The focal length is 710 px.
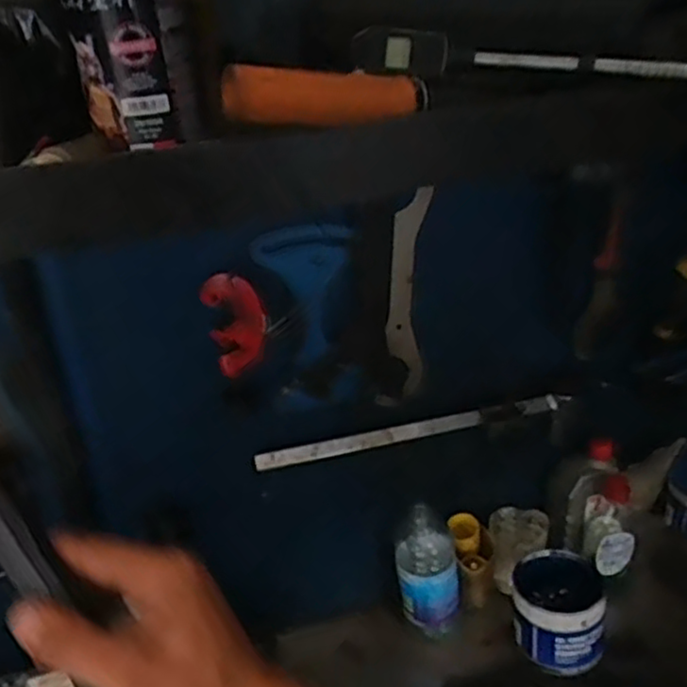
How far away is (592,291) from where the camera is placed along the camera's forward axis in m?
0.830

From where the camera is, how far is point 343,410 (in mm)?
773

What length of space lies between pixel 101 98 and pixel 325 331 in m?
0.365

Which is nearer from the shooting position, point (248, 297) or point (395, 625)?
point (248, 297)

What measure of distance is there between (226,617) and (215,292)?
1.168ft

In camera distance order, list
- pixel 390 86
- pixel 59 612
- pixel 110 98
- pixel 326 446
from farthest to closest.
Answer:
pixel 326 446 > pixel 390 86 > pixel 110 98 > pixel 59 612

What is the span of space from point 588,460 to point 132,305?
0.577 m

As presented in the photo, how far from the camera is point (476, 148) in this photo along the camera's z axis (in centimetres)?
61.1

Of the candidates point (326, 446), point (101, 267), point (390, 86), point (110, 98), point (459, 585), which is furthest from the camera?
point (459, 585)

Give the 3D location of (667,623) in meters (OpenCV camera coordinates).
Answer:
(0.382, 0.330, 0.837)

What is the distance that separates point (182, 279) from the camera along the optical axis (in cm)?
65.0

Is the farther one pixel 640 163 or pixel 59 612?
pixel 640 163

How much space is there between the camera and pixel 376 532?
33.16 inches

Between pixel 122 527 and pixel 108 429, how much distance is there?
0.111 meters

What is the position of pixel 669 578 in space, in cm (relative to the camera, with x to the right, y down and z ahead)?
(39.9, 28.8, 86.8)

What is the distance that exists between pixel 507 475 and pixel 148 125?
624mm

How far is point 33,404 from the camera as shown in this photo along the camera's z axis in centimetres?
67.2

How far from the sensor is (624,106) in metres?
0.613

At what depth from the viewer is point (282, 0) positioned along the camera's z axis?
2.219 feet

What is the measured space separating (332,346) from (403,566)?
11.08 inches

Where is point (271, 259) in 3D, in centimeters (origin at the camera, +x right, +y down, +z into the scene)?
(-6.9, -7.9, 67.4)

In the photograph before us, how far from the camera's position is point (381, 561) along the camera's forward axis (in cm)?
86.6
